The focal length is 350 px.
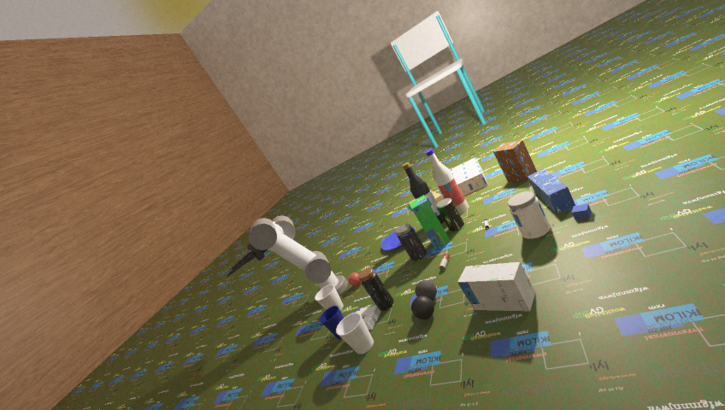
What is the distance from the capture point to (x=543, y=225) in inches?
40.95

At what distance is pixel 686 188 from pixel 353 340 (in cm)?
98.3

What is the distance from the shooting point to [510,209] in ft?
3.493

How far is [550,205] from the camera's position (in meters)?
1.145

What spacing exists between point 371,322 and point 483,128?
1.778m

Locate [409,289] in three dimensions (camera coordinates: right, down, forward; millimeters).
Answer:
(161, 294, 1197)

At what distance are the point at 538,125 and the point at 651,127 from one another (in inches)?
25.74

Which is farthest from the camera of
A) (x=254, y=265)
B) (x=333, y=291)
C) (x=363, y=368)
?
(x=254, y=265)

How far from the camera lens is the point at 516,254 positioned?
1.045 m

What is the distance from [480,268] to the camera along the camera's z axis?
2.991 feet

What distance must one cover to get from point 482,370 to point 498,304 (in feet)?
0.585

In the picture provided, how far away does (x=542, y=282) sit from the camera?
895mm

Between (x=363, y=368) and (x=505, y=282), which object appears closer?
(x=505, y=282)

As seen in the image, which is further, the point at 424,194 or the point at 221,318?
the point at 221,318

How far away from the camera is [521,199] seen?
1.046 metres

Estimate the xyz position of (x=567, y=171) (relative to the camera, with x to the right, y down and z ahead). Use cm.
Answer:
(77.1, -12.7, 130.5)

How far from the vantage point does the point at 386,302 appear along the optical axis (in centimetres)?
115.4

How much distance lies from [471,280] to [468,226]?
0.489 meters

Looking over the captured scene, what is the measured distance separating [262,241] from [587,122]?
152.1cm

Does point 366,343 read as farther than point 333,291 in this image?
No

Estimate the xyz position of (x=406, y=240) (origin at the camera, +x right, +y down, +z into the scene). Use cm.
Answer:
(16.6, 13.4, 130.4)

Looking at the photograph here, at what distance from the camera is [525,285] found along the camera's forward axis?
845 millimetres

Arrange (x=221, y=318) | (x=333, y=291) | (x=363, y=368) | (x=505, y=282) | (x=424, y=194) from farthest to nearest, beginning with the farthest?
(x=221, y=318)
(x=424, y=194)
(x=333, y=291)
(x=363, y=368)
(x=505, y=282)
